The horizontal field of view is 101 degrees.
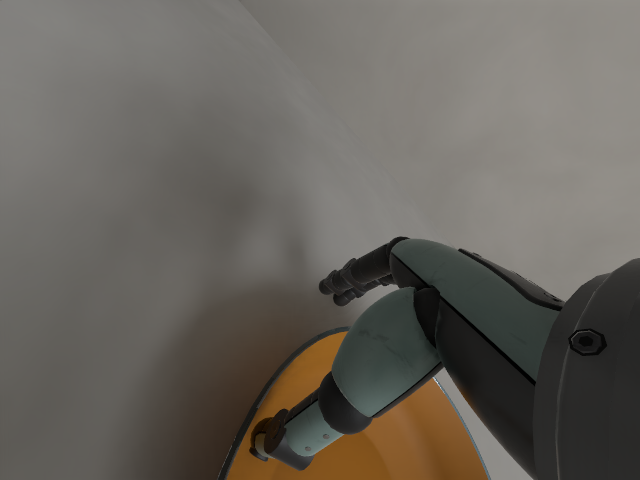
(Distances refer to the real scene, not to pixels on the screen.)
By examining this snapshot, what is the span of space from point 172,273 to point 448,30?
2.859 feet

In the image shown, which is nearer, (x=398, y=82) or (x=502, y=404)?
(x=502, y=404)

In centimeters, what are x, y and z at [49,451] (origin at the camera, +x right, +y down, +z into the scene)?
(-9.7, 7.5, 9.4)

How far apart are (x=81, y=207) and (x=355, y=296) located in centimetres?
16.7

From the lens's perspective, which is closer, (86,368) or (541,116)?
(86,368)

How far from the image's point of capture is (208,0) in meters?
0.399

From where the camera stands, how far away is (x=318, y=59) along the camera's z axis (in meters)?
0.806

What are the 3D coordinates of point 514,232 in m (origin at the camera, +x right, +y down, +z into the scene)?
(0.642, -0.025, 0.872)

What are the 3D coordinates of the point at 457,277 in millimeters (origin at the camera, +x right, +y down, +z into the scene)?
(37, 10, 71)

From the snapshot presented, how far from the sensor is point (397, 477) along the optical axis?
174mm

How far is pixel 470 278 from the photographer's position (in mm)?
69

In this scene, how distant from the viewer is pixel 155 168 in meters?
0.184

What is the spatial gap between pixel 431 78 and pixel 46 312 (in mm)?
900

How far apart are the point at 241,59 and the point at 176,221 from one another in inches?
12.14

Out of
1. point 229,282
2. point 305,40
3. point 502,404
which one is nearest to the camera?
point 502,404

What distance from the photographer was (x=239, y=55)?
0.370 m

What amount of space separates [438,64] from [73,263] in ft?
2.907

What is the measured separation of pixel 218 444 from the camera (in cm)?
12.7

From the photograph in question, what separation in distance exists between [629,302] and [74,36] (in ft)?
1.051

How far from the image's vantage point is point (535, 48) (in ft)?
2.114

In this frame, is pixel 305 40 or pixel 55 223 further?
pixel 305 40

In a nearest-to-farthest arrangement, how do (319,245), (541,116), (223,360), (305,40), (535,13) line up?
1. (223,360)
2. (319,245)
3. (535,13)
4. (541,116)
5. (305,40)

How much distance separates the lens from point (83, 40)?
0.201 metres
